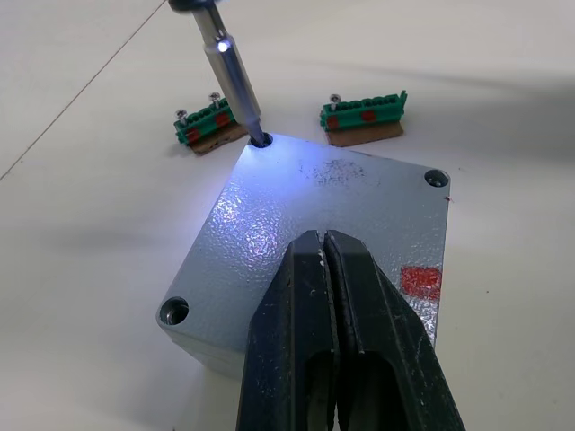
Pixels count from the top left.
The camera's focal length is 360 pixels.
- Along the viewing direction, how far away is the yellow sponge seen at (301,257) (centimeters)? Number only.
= Not in the image
